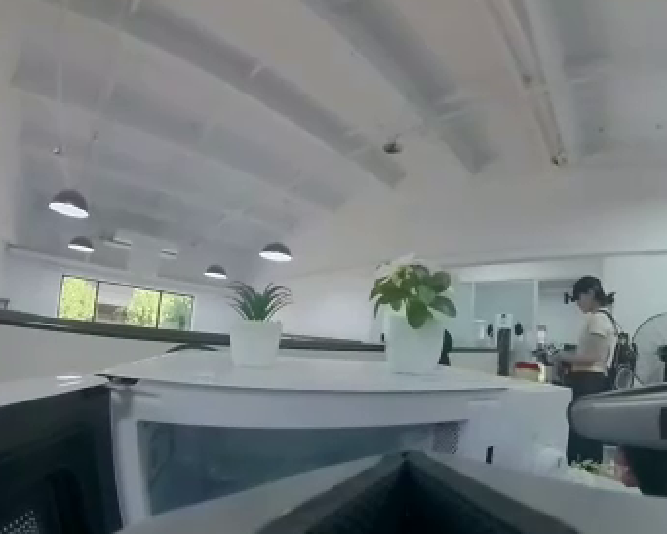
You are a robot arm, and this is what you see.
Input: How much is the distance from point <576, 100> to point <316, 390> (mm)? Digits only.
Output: 3466
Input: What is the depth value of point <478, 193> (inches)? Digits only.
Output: 145.8
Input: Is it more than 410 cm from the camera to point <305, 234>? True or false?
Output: True
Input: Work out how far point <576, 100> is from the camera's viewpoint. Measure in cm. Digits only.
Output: 208.9
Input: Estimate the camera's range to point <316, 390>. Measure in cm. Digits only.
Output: 20.8
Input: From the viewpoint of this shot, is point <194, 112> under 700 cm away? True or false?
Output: True
